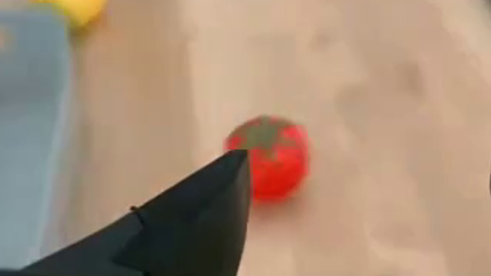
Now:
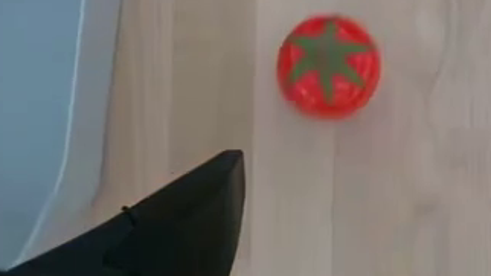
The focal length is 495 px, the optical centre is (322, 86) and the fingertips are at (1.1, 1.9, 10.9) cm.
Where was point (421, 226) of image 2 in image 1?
out of view
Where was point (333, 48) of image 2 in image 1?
[269, 129]
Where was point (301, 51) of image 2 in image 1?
[244, 136]
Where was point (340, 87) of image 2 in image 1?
[282, 155]
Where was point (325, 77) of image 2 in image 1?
[267, 148]
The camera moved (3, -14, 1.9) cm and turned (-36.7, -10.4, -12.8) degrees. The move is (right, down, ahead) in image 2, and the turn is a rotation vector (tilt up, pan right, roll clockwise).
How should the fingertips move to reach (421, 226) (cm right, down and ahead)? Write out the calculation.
Same point in image 1: out of view, so can't triangulate
Depth ≈ 28.2 cm
Right of the camera = (x - centre x) * depth / focal length = (421 - 322) * 28.2 / 495 = 5.6 cm
Down from the camera = (y - centre y) * depth / focal length = (226 - 86) * 28.2 / 495 = 8.0 cm
From the fingertips = (right, down, depth) - fingertips = (5.6, 8.0, 28.2) - (1.1, 1.9, 10.9) = (4.5, 6.1, 17.3) cm
If I closed now, would that point be between the fingertips? no
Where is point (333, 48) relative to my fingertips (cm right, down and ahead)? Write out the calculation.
Same point in image 1: (269, 129)
Lens distortion: small
Corrected for the turn = (269, 129) rotated by (36.7, 10.4, 12.8) degrees = (392, -222)
Parallax in y = -222 - 48 = -270 px
Pixels from centre = -222 - 86 = -308 px
Depth = (focal length * move down - pixels from centre * move ahead) / parallax = (495 * (-14) - (-308) * 1.9) / (-270) = (-6930 - (-585.2)) / (-270) = -6344.8 / (-270) = 23.5 cm
Right of the camera = (x - centre x) * depth / focal length = (333 - 322) * 23.5 / 495 = 0.5 cm
Down from the camera = (y - centre y) * depth / focal length = (48 - 86) * 23.5 / 495 = -1.8 cm
From the fingertips = (right, down, depth) - fingertips = (0.5, -1.8, 23.5) - (1.1, 1.9, 10.9) = (-0.6, -3.7, 12.6) cm
If I closed now, would that point be between the fingertips? no
